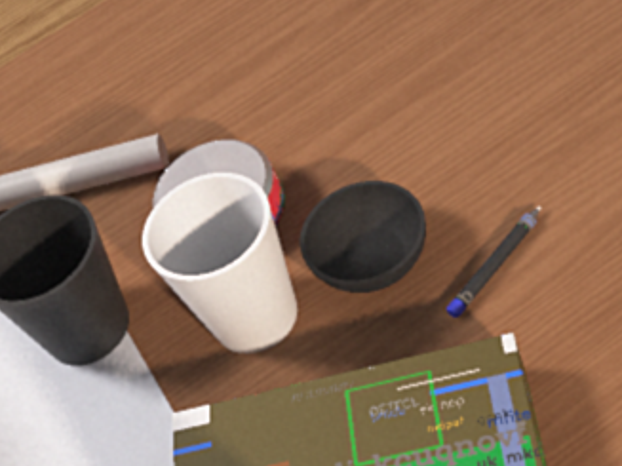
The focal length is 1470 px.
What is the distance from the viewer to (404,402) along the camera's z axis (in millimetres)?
832

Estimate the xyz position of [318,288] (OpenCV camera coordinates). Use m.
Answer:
(0.005, 0.035, 0.948)

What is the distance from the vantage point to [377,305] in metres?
0.93

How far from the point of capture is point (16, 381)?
3.188ft

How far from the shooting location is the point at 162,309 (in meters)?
0.97

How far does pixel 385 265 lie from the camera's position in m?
0.94

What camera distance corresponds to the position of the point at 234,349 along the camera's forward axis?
0.93 metres

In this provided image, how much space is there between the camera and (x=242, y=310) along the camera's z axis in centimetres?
88.7

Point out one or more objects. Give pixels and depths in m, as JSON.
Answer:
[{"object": "cup", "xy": [42, 263], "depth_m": 0.971}]

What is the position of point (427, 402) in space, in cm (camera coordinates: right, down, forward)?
(6.4, 9.4, 82.8)

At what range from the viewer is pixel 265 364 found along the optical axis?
36.35 inches
